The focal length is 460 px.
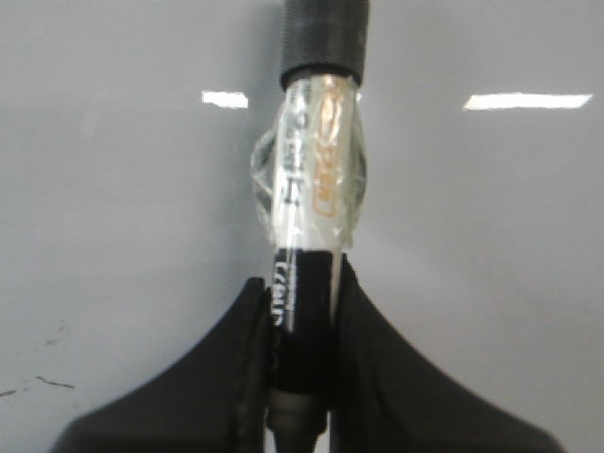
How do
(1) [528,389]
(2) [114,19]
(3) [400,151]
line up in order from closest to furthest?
(2) [114,19] → (3) [400,151] → (1) [528,389]

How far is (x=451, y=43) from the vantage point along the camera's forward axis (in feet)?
0.50

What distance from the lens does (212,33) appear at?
132 mm

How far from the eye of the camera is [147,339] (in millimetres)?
140

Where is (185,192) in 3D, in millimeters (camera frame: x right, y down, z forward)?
(-35, -4, 137)

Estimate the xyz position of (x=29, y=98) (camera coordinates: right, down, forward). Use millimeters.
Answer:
(-73, -29, 125)

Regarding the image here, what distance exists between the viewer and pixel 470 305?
0.17 metres

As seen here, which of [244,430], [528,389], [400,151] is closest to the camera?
[244,430]

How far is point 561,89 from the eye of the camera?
163 mm

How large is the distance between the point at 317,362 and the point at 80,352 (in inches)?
3.07

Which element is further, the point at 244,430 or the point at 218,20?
the point at 218,20

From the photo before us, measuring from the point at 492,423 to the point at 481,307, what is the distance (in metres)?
0.11

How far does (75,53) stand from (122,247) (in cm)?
5.5

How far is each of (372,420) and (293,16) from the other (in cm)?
8.8

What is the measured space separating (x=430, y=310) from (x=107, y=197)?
11.1cm

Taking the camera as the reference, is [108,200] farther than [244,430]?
Yes

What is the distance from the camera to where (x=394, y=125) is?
0.493 ft

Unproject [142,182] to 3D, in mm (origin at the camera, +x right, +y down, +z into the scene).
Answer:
(-46, -7, 133)

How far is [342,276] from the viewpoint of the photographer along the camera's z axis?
11.1 cm

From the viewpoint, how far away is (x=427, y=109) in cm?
15.2

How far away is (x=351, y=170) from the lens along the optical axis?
10.7 centimetres

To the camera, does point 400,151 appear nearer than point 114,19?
No

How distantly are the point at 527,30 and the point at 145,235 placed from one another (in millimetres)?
140
